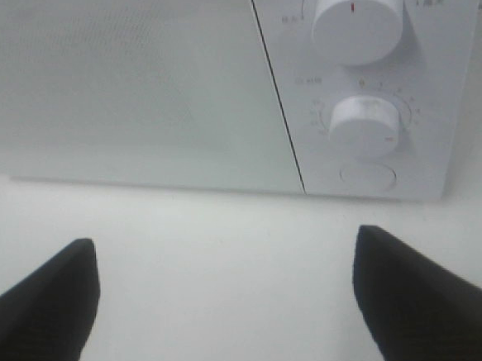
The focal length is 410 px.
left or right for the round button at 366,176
right
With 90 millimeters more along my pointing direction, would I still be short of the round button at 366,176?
yep
